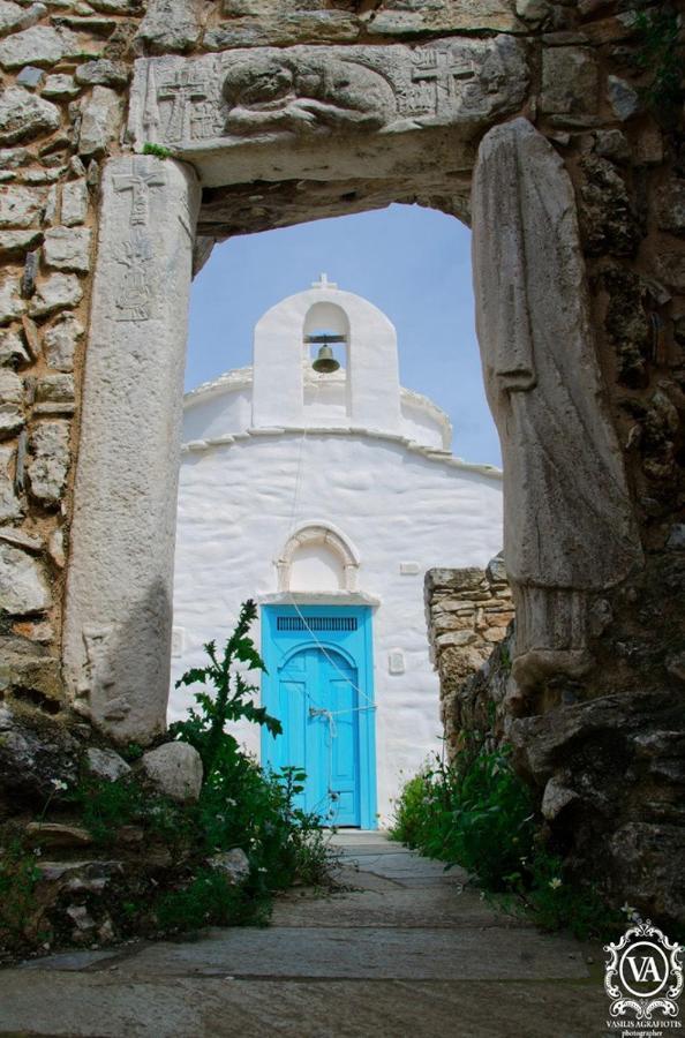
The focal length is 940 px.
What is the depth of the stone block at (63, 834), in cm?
228.3
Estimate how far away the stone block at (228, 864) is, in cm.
246.5
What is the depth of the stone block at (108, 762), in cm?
260.4
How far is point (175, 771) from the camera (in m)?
2.69
